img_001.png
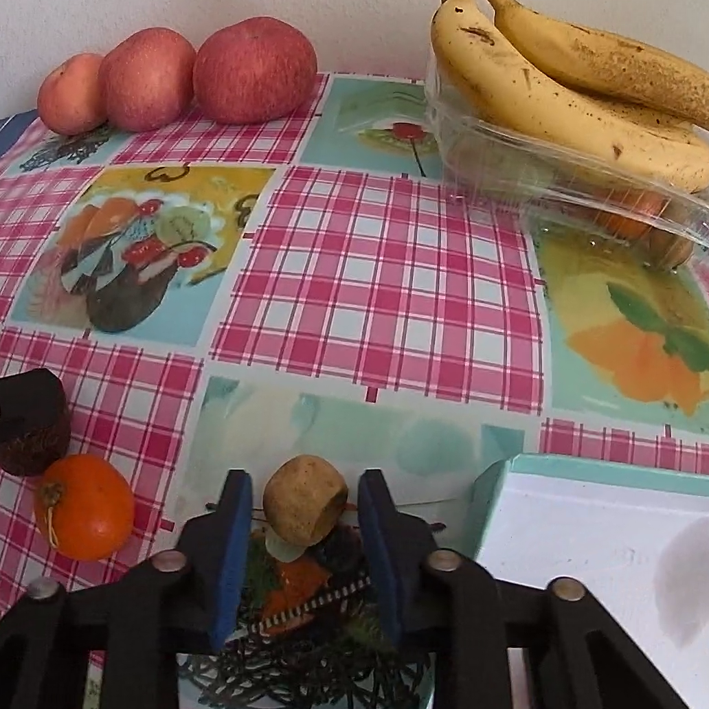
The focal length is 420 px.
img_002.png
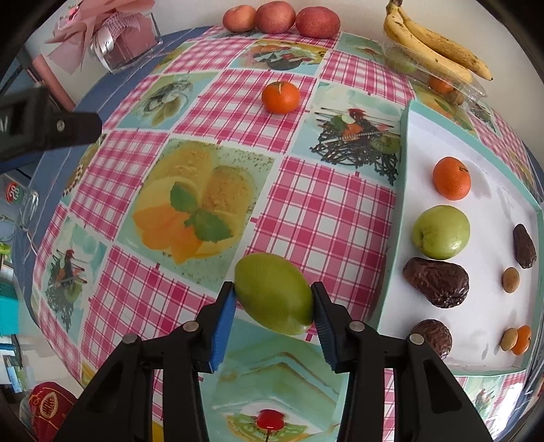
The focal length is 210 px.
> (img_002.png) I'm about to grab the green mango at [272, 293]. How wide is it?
about 0.036 metres
